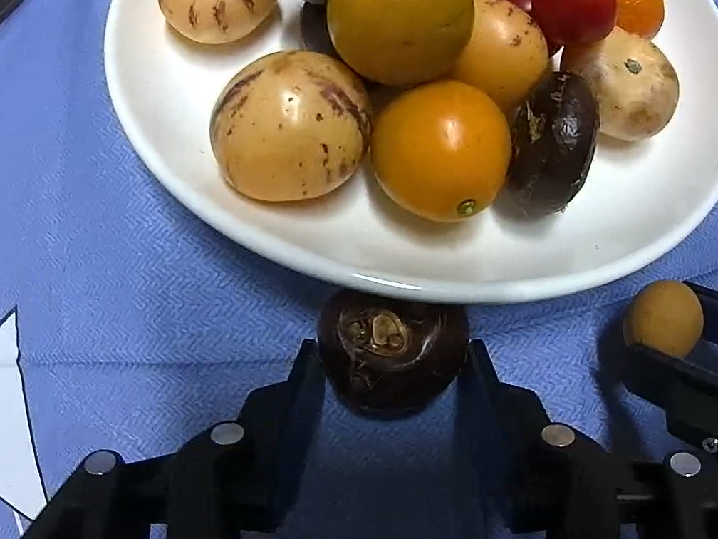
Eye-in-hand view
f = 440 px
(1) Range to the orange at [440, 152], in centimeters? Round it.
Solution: Around 10 centimeters
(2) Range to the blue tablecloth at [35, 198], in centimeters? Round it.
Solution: Around 13 centimeters
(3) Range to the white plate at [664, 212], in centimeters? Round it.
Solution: Around 12 centimeters
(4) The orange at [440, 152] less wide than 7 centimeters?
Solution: Yes
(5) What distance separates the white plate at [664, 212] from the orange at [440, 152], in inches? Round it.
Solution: Around 3 inches
